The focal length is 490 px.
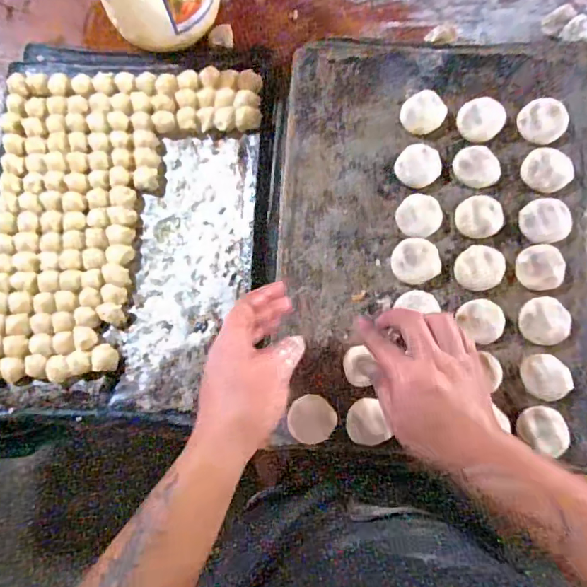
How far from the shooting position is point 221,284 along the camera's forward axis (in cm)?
57.8

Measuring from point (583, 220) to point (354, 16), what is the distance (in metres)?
0.373

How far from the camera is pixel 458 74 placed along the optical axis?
1.861 feet

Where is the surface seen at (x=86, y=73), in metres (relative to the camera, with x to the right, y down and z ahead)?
(-0.258, -0.271, 0.600)

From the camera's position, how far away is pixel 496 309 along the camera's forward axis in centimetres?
51.4

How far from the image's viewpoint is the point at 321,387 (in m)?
0.516

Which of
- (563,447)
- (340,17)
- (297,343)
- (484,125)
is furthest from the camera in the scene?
(340,17)

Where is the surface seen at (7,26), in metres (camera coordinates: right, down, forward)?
(-0.384, -0.355, 0.643)

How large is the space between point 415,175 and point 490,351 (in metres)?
0.203

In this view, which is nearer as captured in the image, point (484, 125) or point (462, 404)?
point (462, 404)

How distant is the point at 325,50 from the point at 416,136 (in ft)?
0.475

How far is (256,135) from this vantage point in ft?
1.963

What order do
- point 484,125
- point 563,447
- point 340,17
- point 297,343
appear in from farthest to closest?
point 340,17 > point 484,125 > point 563,447 > point 297,343

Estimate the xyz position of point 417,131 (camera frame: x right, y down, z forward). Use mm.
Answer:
(134, -177, 551)

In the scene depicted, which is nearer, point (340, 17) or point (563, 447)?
point (563, 447)

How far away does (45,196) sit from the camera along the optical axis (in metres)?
0.583

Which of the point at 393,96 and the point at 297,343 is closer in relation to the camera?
the point at 297,343

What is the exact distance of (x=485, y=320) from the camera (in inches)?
20.27

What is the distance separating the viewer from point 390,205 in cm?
56.5

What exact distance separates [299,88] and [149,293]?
0.971 ft

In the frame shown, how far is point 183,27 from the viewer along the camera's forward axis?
582 mm

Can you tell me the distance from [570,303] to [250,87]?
1.414ft

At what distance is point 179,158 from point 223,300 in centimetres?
18.8
